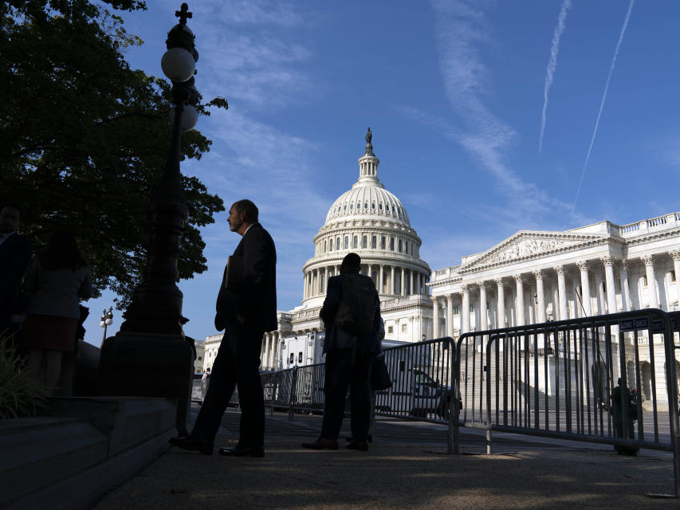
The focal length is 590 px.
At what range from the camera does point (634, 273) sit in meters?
59.7

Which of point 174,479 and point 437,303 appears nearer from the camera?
point 174,479

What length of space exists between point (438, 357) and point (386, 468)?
12.6ft

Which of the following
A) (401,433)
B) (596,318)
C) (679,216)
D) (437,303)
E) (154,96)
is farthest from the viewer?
(437,303)

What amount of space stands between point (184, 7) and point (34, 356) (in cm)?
542

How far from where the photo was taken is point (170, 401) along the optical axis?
22.2 feet

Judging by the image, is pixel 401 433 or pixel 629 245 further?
pixel 629 245

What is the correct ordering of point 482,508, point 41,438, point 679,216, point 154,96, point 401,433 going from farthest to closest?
point 679,216 > point 154,96 > point 401,433 > point 482,508 > point 41,438

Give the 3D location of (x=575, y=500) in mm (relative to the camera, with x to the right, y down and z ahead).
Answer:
(1439, 1501, 3610)

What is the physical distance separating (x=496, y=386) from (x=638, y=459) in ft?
7.03

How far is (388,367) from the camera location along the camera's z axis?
34.5 feet

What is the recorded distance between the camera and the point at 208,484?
11.8 feet

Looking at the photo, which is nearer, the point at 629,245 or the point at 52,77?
the point at 52,77

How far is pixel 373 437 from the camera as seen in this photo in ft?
31.5

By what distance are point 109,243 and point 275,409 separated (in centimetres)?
1125

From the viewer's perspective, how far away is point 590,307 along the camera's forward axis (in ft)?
192

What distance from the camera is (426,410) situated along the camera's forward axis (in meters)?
9.32

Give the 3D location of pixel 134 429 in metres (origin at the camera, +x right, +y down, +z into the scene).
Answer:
(-1.44, 1.23, 4.13)

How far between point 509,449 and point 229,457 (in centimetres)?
456

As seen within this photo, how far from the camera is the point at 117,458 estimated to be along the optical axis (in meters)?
3.49

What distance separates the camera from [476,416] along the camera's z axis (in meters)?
17.4

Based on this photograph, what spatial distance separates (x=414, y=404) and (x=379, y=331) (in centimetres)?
214

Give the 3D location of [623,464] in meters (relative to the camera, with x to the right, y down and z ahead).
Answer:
(3.10, 2.30, 6.46)
